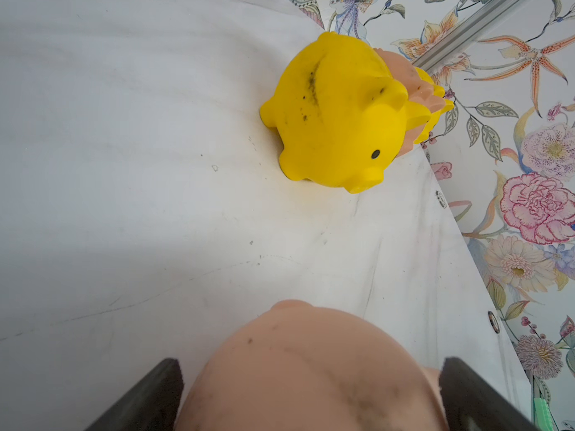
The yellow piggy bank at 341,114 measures 10.4 centimetres across.
